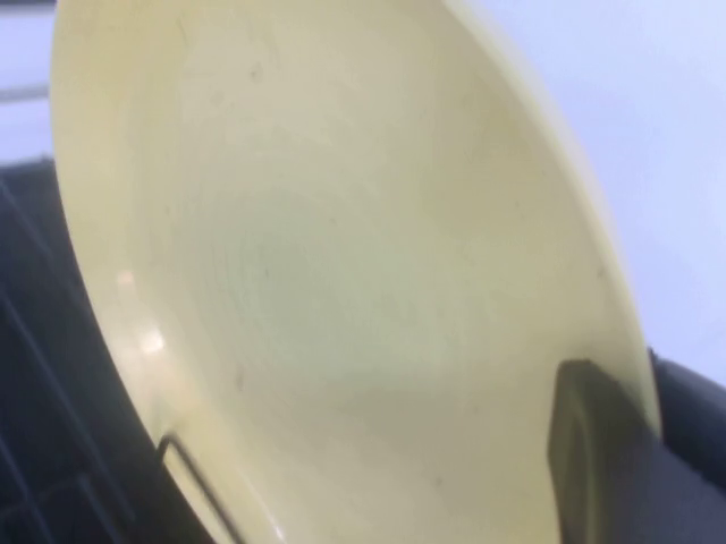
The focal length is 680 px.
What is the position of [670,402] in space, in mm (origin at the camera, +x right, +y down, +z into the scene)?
(45, 17, 98)

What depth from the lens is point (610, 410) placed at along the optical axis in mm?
95

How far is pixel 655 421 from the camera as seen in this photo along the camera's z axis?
3.64 inches

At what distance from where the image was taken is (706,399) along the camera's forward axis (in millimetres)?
97

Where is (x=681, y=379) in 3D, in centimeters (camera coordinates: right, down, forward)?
(4.9, 1.5, 10.4)

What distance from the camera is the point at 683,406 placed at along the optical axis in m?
0.10

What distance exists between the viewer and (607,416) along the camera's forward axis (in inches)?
3.72

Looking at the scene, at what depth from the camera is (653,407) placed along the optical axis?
0.10 meters

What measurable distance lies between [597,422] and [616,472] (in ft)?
0.06

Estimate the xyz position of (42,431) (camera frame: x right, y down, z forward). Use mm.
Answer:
(-137, 67, 304)

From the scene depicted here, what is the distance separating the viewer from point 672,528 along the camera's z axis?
6.7cm

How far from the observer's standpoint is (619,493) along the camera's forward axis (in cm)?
7.5

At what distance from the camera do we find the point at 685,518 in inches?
2.72
